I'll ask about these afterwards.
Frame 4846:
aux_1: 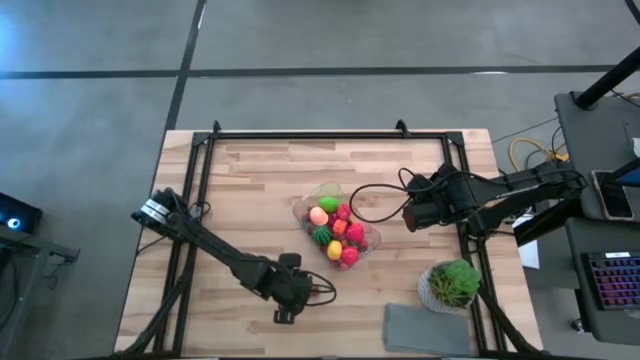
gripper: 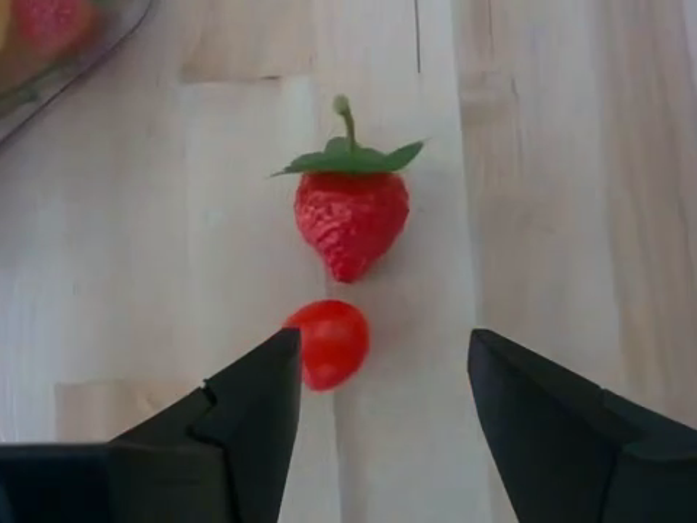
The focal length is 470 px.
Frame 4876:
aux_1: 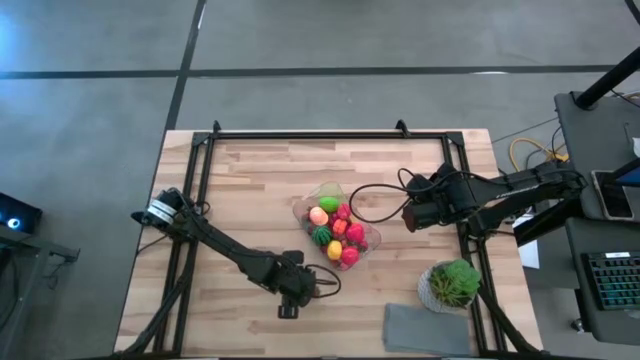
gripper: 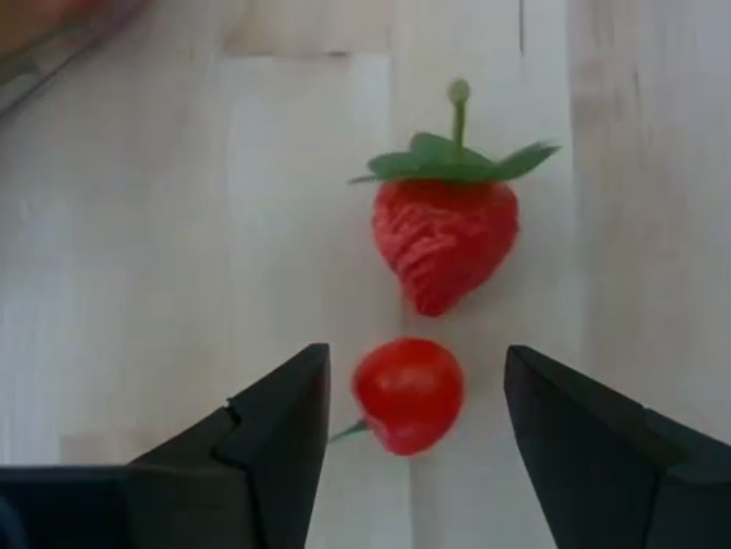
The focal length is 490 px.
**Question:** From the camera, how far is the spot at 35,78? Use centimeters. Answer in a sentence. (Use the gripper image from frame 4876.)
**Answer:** The z-distance from the camera to the spot at 35,78 is 12.2 cm.

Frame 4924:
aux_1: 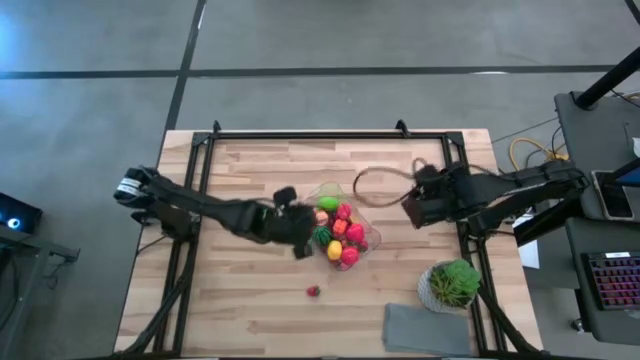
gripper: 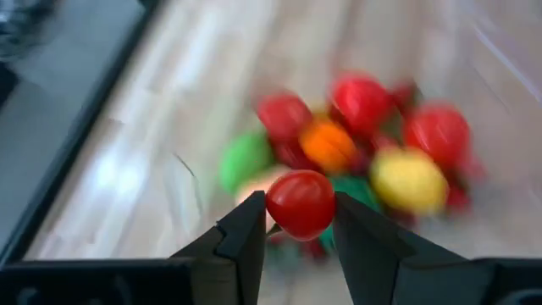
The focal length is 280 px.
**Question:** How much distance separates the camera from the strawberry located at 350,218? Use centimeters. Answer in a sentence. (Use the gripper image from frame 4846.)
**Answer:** The strawberry located at 350,218 appears at a camera distance of 12.3 cm.

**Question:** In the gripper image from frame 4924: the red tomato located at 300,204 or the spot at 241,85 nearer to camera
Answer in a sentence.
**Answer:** When the red tomato located at 300,204 and the spot at 241,85 are compared by distance to the camera, the closer is the red tomato located at 300,204.

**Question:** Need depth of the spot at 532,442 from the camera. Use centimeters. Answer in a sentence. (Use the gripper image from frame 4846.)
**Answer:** The depth of the spot at 532,442 is 7.7 cm.

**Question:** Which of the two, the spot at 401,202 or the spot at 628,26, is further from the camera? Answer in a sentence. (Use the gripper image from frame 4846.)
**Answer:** Comparing how far the spot at 401,202 and the spot at 628,26 are from the camera, the farther is the spot at 628,26.

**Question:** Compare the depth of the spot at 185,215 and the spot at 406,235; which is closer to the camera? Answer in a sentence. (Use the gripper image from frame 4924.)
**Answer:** In the depth comparison of the spot at 185,215 and the spot at 406,235, the closer one is the spot at 406,235.

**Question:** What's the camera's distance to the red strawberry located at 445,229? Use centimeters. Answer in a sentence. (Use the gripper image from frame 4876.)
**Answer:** The camera sees the red strawberry located at 445,229 at a depth of 9.9 cm.

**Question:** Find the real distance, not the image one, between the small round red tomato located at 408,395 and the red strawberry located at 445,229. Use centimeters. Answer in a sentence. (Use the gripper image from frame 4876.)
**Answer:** In the real scene, the small round red tomato located at 408,395 and the red strawberry located at 445,229 are separated by 3.7 cm, point to point.

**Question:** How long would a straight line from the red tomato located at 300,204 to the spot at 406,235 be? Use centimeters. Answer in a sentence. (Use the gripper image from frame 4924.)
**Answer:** Taking depth into account, the red tomato located at 300,204 and the spot at 406,235 are 3.4 cm apart.

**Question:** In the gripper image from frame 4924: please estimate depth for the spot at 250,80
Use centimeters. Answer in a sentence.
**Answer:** The picture puts the spot at 250,80 at a depth of 35.7 cm.

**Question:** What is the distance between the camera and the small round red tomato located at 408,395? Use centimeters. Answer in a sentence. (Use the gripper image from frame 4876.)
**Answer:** The camera depth at the small round red tomato located at 408,395 is 10.8 cm.

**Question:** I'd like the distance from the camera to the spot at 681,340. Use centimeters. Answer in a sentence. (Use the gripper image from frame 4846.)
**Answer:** The z-distance from the camera to the spot at 681,340 is 14.5 cm.

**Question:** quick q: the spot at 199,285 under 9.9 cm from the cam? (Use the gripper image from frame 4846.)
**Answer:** no

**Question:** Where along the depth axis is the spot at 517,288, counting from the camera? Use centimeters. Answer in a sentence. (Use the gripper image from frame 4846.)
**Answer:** The range from the camera to the spot at 517,288 is 14.6 cm.

